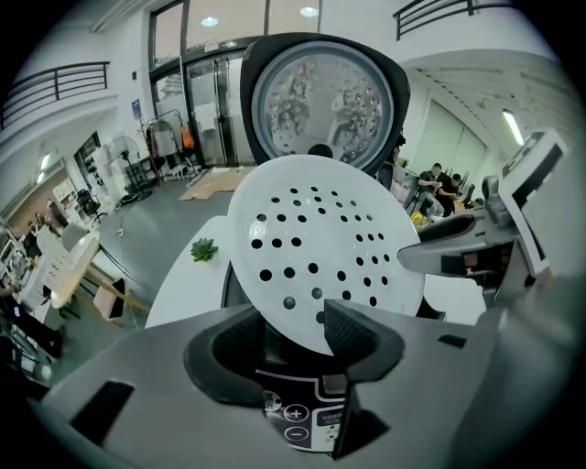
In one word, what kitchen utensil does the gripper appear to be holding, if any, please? Skimmer
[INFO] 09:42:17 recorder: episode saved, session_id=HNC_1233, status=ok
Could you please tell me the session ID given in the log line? HNC_1233
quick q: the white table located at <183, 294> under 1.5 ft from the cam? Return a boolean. True
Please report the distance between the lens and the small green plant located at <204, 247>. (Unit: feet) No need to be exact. 1
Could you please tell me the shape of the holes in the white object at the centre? Small and round
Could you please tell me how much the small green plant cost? I'm afraid I can't tell the plant's price from this photo.
